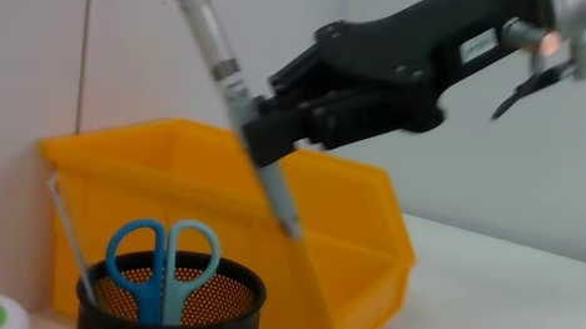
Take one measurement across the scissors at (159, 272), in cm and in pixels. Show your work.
Real span ≈ 4.7 cm
Edge pixels: (109, 272), (214, 272)
Span in the image = 214 − 109 = 105 px
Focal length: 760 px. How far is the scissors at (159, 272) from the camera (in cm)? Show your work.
Distance = focal length × real span / span in the image = 760 × 4.7 / 105 = 34.0 cm
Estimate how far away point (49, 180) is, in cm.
49.6
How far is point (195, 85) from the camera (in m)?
0.636
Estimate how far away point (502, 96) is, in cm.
82.9
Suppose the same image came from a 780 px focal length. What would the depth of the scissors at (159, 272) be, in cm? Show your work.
Distance = focal length × real span / span in the image = 780 × 4.7 / 105 = 34.9 cm
